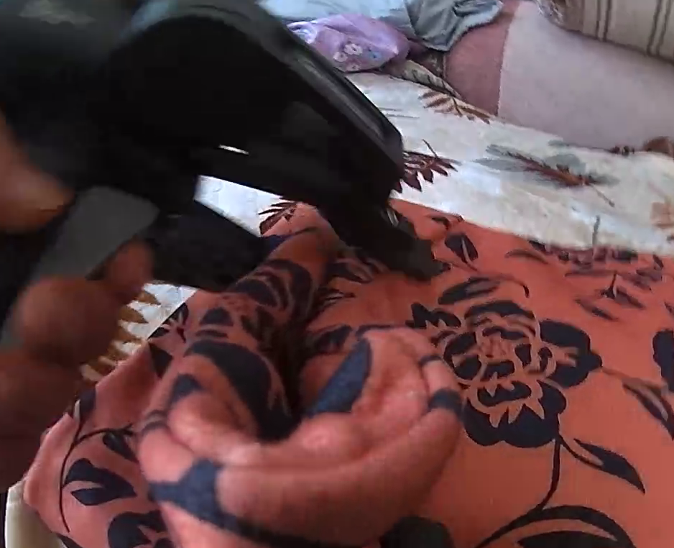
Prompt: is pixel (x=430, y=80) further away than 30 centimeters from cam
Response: yep

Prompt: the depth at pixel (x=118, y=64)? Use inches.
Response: about 3.0 inches

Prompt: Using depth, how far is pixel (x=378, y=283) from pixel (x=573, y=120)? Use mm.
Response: about 538 millimeters

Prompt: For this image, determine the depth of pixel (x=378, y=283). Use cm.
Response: about 16.1 centimeters

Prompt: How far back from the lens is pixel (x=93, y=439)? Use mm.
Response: about 136 millimeters

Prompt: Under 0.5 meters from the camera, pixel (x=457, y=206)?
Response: yep

